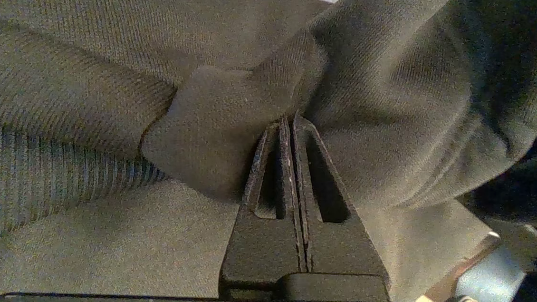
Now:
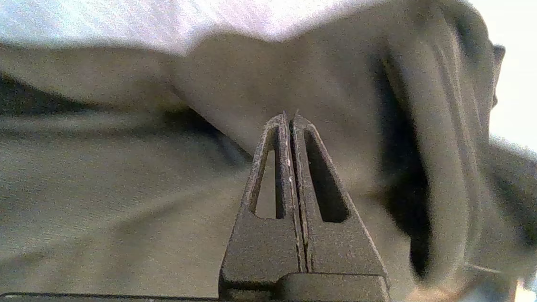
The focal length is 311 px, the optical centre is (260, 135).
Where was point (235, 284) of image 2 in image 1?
on the gripper
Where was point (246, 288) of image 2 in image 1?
on the gripper
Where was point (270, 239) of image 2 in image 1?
on the gripper
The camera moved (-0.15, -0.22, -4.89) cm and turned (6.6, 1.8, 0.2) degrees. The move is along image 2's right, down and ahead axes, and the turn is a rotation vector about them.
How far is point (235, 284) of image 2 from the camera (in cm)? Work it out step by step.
Match in image 1: it moves with the camera, so can't triangulate
Depth ≈ 6.5 cm
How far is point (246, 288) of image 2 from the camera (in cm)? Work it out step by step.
Match in image 1: it moves with the camera, so can't triangulate
Depth ≈ 6.6 cm
